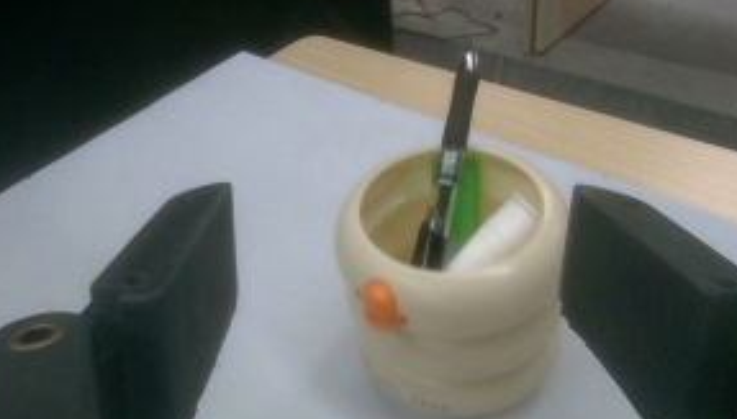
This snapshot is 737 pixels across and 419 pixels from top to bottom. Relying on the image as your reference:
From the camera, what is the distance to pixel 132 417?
70 mm

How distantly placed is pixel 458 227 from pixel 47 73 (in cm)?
81.8

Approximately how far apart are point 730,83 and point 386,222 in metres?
1.692

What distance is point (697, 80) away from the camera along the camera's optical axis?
63.52 inches

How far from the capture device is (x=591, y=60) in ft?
5.758

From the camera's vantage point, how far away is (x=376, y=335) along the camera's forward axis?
25.5 centimetres

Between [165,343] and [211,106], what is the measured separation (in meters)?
0.482

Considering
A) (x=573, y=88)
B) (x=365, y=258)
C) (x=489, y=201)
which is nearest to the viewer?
(x=365, y=258)

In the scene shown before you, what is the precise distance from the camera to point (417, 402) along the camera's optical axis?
266 millimetres

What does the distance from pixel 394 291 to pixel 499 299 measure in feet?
0.132

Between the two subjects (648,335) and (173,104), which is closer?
(648,335)

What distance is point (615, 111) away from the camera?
155.6 cm

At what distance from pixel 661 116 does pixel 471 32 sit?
2.388ft

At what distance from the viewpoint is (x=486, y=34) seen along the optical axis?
1953 millimetres

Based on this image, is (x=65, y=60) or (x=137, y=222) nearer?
(x=137, y=222)

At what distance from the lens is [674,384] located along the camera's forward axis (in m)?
0.075

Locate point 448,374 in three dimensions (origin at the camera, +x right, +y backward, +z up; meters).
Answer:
(0.034, -0.247, -0.071)

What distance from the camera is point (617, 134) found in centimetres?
44.9

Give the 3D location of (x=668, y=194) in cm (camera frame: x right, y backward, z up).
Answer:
(20.9, -39.5, 1.1)

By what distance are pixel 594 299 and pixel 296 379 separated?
9.31 inches

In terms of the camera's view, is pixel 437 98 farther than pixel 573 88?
No

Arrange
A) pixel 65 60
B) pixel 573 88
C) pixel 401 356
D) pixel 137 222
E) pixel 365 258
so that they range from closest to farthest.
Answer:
pixel 365 258, pixel 401 356, pixel 137 222, pixel 65 60, pixel 573 88

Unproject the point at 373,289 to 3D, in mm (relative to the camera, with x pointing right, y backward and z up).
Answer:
(2, -222, -31)
